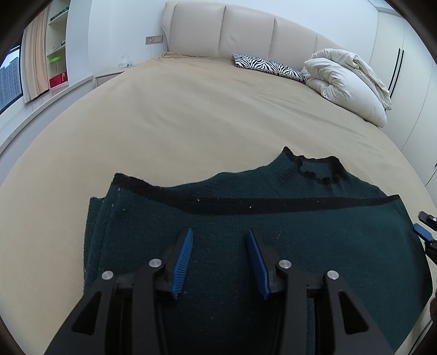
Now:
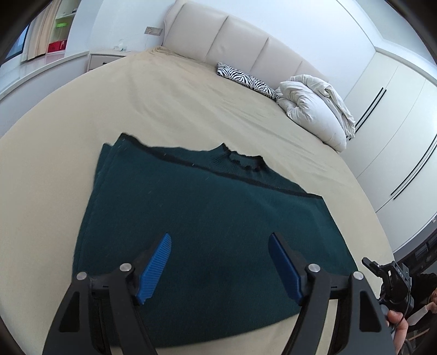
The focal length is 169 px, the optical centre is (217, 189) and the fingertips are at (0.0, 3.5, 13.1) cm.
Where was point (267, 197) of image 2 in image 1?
[359, 225]
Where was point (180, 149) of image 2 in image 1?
[224, 176]
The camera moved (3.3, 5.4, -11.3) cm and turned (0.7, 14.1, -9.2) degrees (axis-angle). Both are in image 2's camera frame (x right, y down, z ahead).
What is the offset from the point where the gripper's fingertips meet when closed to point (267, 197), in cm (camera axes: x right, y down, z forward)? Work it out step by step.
In image 1: (359, 225)
Lens distortion: too large to triangulate
Estimated depth ≈ 29.8 cm
Right of the camera ≈ 9.1 cm
Down from the camera ≈ 1.4 cm
Offset = (right, down, depth) − fingertips = (9.1, 1.4, 29.8) − (0.0, 3.5, 13.1) = (9.1, -2.1, 16.7) cm
If I closed now, would that point be between the fingertips? no
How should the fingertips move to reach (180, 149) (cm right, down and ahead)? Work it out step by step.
In image 1: (224, 176)
Lens distortion: small
With the camera's turn undone = (224, 176) rotated by (-0.7, -14.1, 9.2) degrees = (184, 176)
Disparity in y = 176 − 149 = 27 px
Pixels from centre = 176 − 189 = -13 px
Depth = (focal length × move down − pixels from centre × move ahead) / disparity = (169 × 5.4 − (-13) × (-11.3)) / 27 = (912.6 − 146.9) / 27 = 765.7 / 27 = 28.4 cm
Right of the camera ≈ -6.5 cm
Down from the camera ≈ -7.0 cm
Offset = (right, down, depth) − fingertips = (-6.5, -7.0, 28.4) − (0.0, 3.5, 13.1) = (-6.5, -10.5, 15.3) cm
If I closed now, would that point be between the fingertips? no
